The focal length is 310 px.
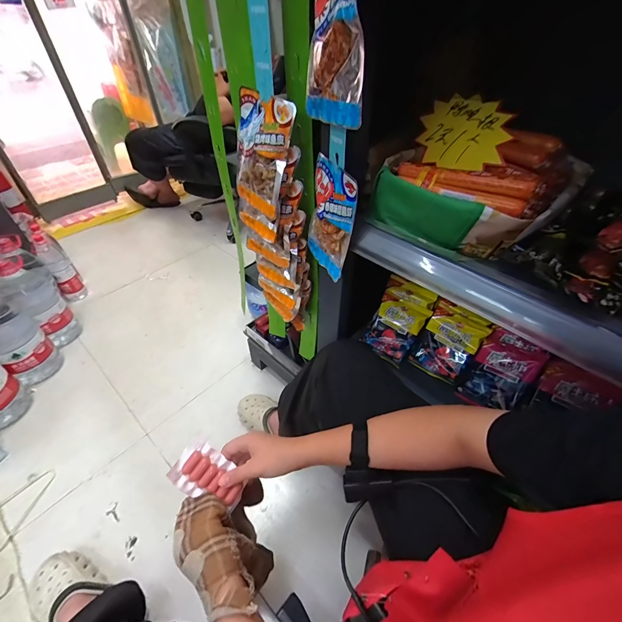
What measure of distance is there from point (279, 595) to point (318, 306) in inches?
27.20

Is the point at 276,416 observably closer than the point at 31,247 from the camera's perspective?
Yes

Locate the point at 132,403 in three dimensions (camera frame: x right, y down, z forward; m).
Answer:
(-0.620, 0.321, 1.069)

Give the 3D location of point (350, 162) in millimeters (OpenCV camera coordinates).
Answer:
(58, -216, 447)

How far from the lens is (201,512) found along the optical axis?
1.391 feet

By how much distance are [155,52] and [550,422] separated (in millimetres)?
2610

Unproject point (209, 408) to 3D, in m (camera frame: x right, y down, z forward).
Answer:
(-0.352, 0.338, 1.070)

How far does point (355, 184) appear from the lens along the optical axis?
399 mm

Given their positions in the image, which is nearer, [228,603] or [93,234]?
[228,603]

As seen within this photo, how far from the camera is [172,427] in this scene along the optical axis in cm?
100.6

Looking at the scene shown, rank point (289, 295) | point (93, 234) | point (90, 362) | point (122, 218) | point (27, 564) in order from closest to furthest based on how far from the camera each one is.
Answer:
point (289, 295)
point (27, 564)
point (90, 362)
point (93, 234)
point (122, 218)

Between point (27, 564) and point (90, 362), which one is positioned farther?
point (90, 362)

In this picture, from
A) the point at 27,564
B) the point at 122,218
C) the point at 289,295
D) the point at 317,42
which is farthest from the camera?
the point at 122,218

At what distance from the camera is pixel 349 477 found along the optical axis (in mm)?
437

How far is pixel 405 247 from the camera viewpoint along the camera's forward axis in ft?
1.392

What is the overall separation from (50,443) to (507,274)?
1.310m

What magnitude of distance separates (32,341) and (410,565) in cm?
130.5

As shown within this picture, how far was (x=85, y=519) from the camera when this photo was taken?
82.7 centimetres

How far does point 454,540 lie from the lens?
40.4 cm

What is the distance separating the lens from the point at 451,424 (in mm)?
398

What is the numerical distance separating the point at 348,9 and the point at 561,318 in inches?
14.94

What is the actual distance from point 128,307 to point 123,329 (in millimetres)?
140

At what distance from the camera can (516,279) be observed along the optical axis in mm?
355
